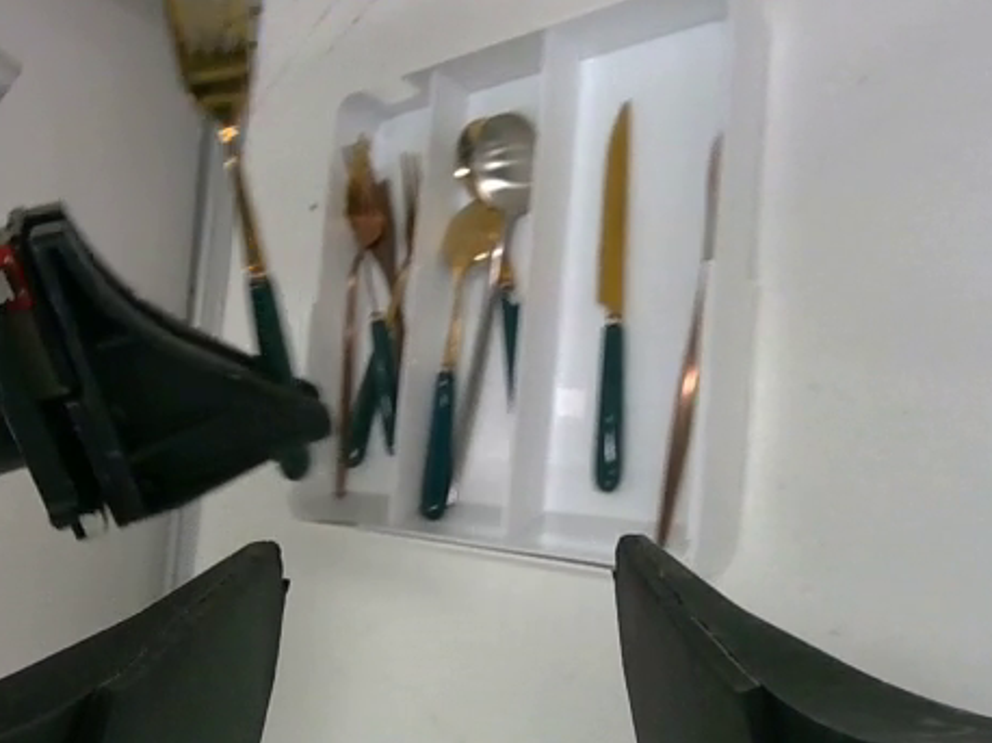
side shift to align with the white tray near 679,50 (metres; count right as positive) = +0.105
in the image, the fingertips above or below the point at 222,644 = above
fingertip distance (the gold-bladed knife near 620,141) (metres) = 0.337
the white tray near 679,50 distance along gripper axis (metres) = 0.332
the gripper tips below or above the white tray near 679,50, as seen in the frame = below
